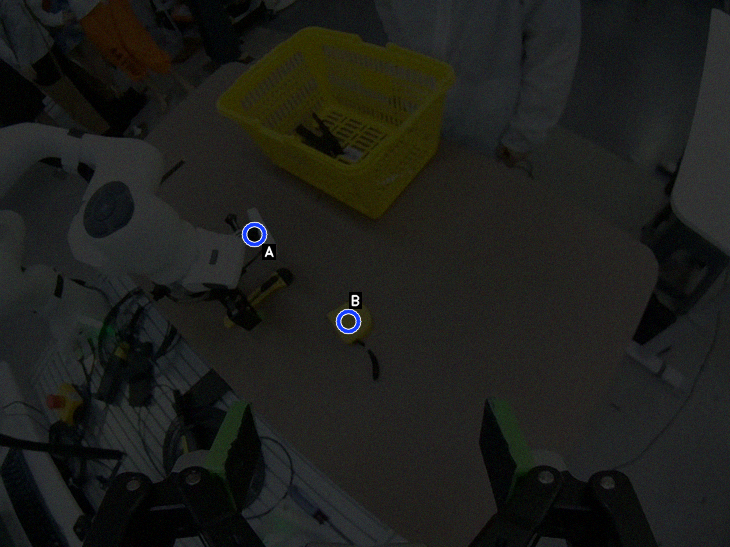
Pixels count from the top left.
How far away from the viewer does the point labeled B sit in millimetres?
Around 623 mm

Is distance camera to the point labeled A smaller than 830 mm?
Yep

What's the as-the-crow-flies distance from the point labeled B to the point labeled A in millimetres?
Around 191 mm

